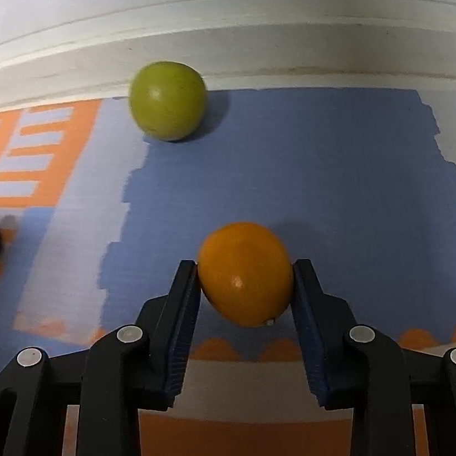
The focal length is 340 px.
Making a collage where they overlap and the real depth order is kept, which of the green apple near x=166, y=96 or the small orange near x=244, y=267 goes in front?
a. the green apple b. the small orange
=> b
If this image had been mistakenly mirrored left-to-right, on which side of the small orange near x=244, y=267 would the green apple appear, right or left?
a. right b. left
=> a
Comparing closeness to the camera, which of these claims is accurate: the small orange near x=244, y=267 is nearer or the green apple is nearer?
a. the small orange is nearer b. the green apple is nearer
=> a
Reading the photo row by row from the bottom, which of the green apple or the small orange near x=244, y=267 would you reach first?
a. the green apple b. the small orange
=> b
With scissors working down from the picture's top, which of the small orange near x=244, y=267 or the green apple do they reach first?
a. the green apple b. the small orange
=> a
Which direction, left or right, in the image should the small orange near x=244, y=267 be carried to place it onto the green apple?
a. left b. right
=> a
